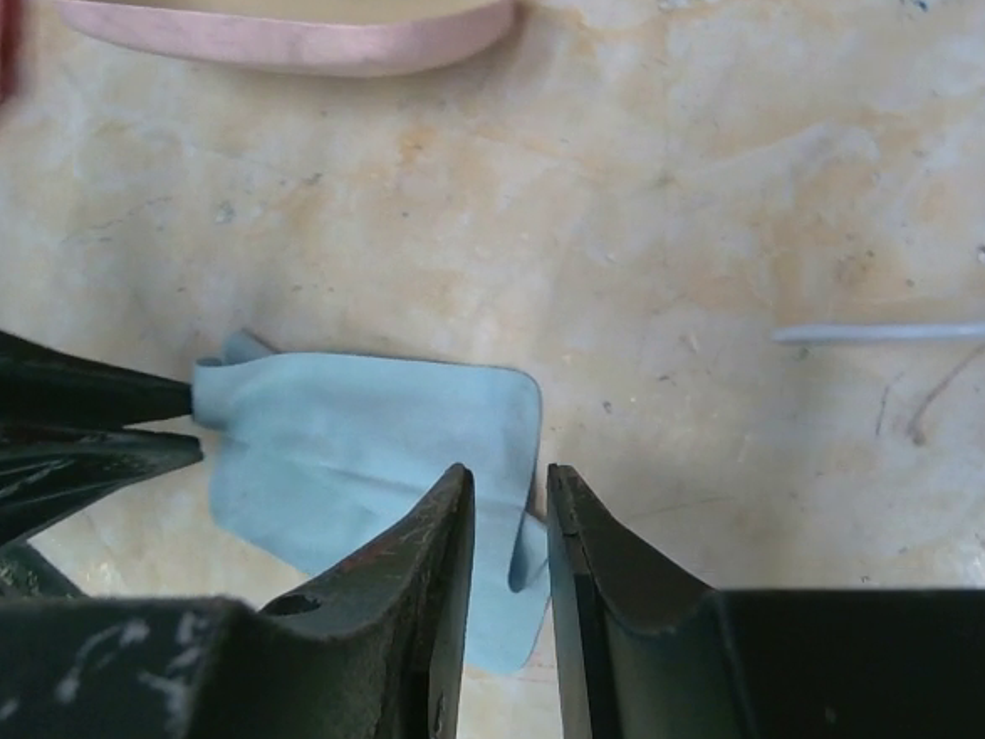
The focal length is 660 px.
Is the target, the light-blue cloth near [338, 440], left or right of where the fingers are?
left
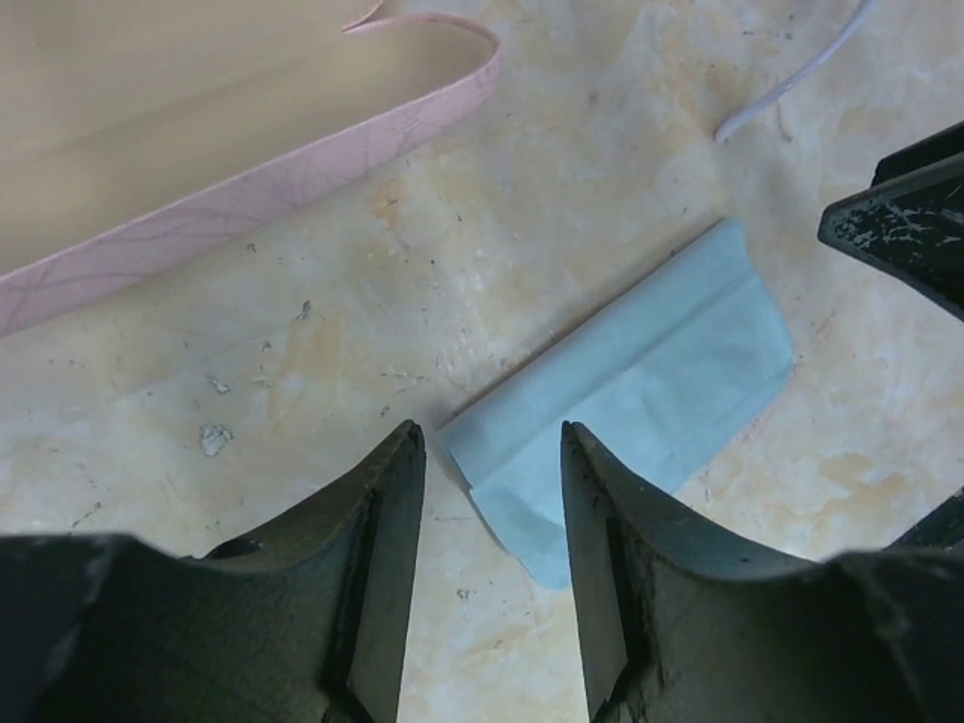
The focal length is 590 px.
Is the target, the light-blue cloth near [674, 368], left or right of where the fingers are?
right
